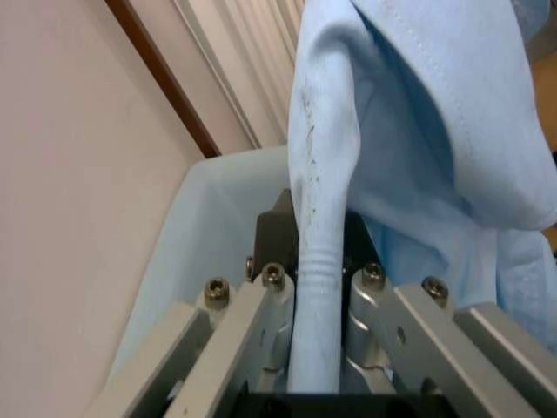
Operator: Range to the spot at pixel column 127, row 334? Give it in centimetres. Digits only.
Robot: 48.9
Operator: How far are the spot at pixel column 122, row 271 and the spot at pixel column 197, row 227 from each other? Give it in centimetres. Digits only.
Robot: 18.5
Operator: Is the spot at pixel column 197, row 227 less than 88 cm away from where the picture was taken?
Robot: Yes.
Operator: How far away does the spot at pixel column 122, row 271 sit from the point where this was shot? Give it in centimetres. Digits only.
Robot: 50.6
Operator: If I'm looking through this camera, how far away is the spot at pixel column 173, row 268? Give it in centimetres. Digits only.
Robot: 57.7
